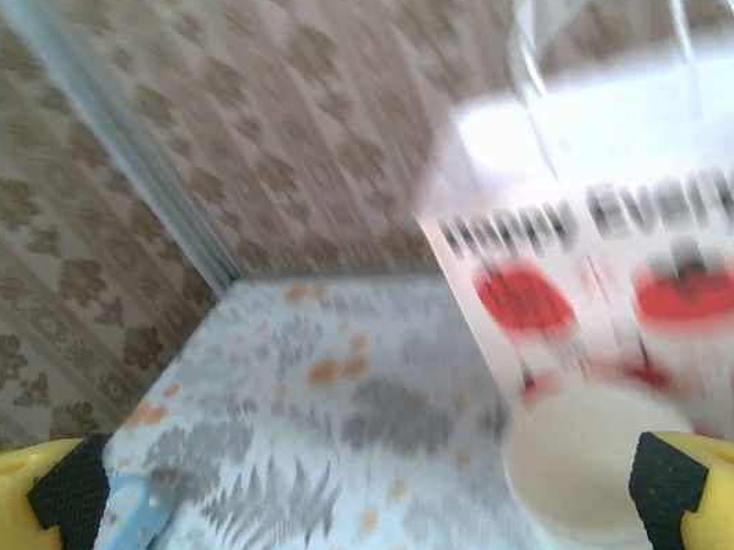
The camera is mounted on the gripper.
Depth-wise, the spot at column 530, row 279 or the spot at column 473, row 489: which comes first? The spot at column 530, row 279.
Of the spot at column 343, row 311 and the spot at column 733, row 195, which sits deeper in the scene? The spot at column 343, row 311.
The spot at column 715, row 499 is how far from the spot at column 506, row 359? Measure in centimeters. 27.6 cm.
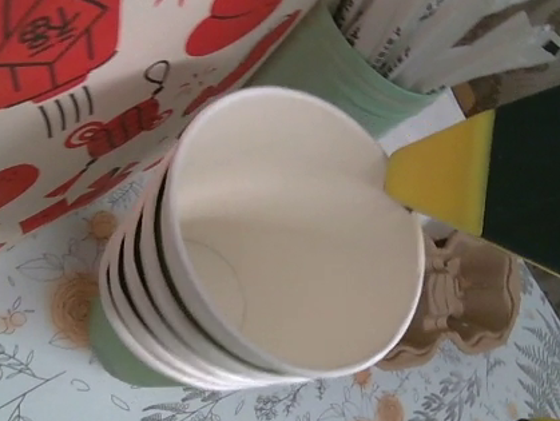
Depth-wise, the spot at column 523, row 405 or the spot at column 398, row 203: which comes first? The spot at column 398, row 203.
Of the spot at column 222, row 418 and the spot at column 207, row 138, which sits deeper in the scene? The spot at column 222, row 418.
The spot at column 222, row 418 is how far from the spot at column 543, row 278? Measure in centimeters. 51.8 cm.
